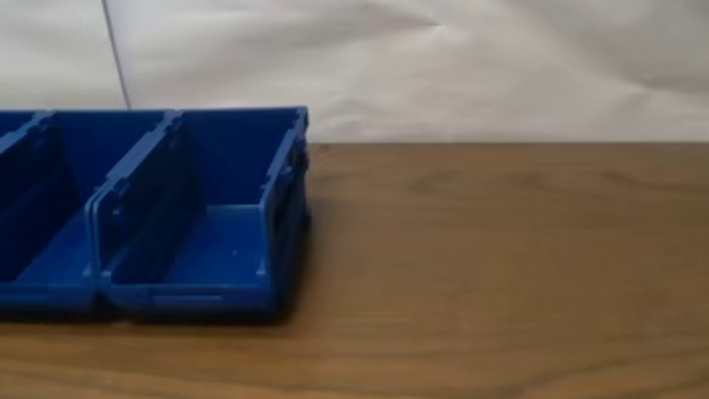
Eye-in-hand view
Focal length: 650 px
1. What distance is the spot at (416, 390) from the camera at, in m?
about 0.334 m
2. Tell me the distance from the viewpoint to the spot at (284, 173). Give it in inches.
about 15.4 in
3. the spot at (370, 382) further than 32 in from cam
no
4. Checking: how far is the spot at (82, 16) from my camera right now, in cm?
about 56.3 cm
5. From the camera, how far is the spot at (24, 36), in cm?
about 57.8 cm
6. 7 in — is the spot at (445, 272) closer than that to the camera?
no
